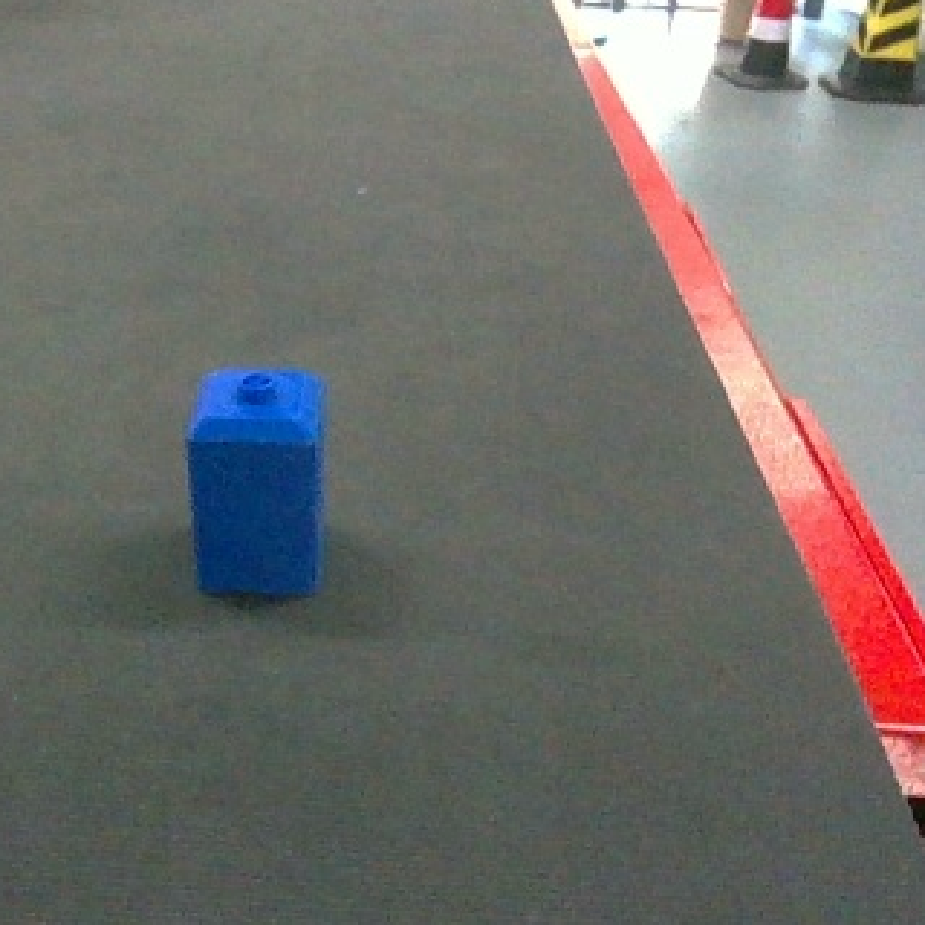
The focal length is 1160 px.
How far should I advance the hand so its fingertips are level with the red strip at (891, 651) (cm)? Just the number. 25.0
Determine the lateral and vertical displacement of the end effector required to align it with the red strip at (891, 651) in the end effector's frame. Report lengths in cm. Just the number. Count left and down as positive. -18.5, 21.6
